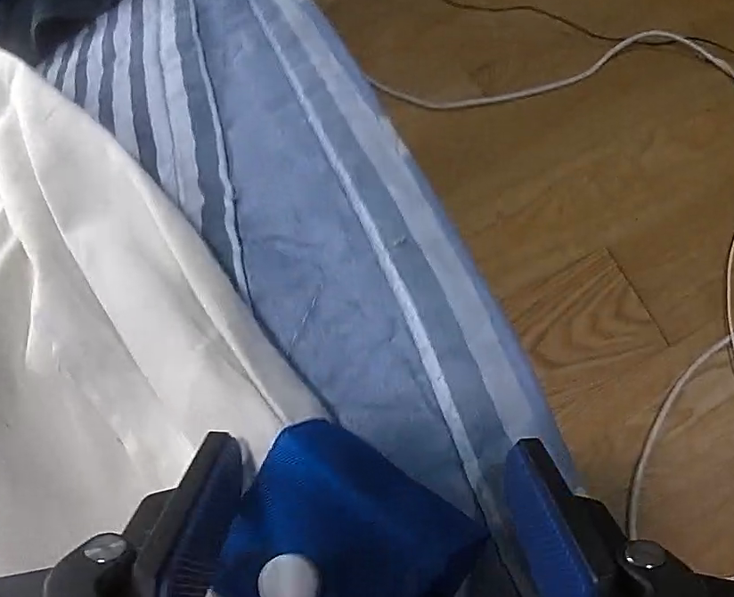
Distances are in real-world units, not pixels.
The spot at pixel <324, 112> from the spot at pixel <549, 127>, distance? A rough figure will do. Spell it out. four hundred ninety-six millimetres
Is a wooden floor in the frame? Yes or no? yes
For this image, determine the depth of the spot at pixel <49, 277>. A rough figure will do. Spell it out. one hundred seventy-two millimetres
